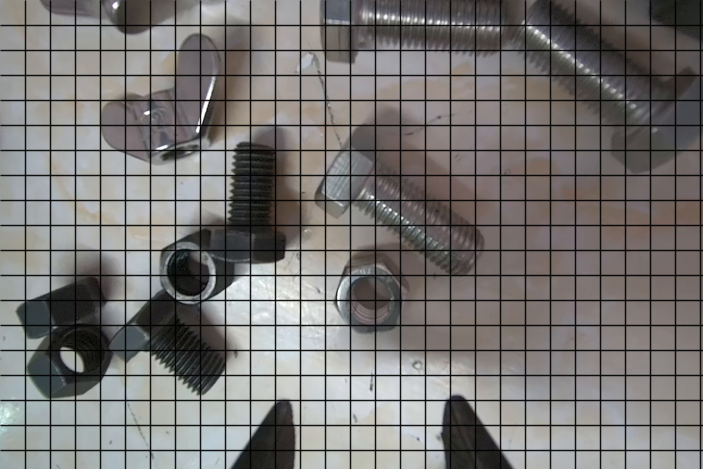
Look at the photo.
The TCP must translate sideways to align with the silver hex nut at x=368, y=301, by 2 millimetres to the left.
